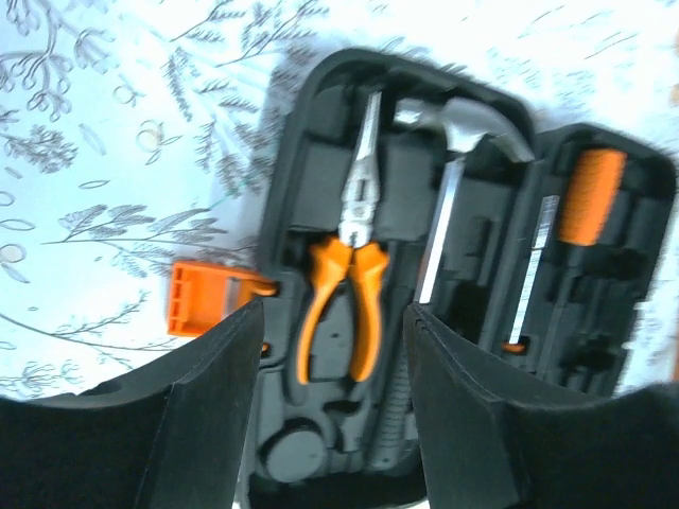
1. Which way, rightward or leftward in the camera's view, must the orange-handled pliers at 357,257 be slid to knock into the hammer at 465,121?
rightward
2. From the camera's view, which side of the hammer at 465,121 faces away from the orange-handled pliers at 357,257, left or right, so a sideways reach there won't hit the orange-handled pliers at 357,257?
right
